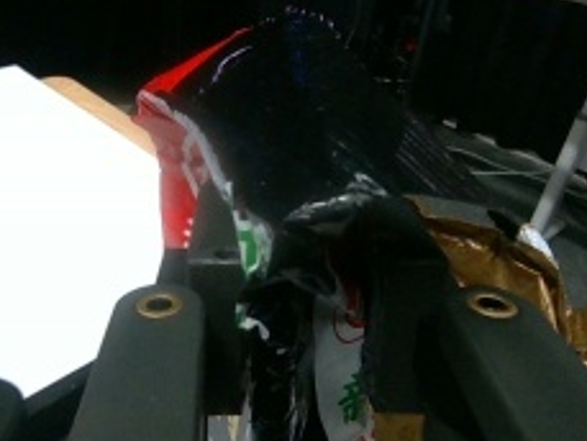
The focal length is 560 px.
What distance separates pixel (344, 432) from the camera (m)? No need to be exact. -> roughly 0.09 m
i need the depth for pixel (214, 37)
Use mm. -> roughly 1603 mm
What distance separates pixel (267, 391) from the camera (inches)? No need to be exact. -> roughly 3 in
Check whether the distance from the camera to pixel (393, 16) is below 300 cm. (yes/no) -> yes
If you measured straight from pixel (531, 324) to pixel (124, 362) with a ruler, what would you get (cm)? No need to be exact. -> roughly 5 cm
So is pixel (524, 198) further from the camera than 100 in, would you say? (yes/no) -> no
